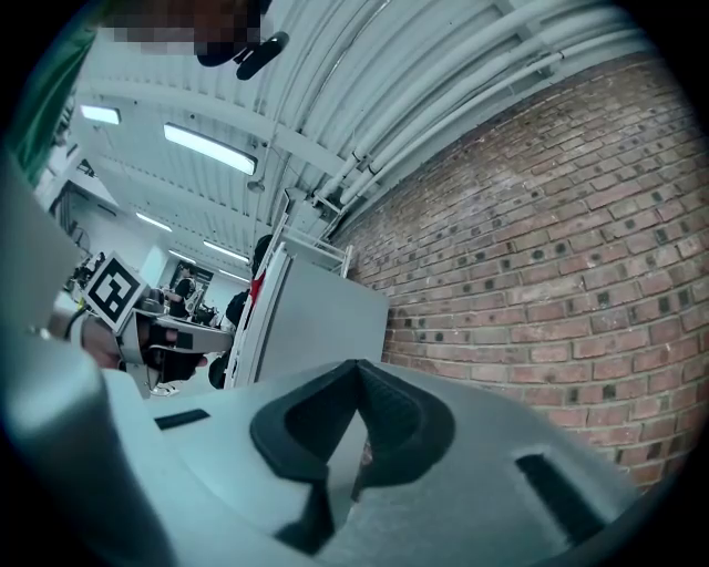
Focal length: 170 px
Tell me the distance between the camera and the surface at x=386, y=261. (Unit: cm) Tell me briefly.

Estimated at 106.7cm.

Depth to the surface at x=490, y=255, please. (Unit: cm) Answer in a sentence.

I'd estimate 51.9cm.

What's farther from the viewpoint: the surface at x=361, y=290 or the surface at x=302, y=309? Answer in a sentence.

The surface at x=361, y=290 sits farther back.

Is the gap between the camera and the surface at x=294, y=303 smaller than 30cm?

No.

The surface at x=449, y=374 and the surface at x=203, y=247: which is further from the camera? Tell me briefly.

The surface at x=203, y=247.

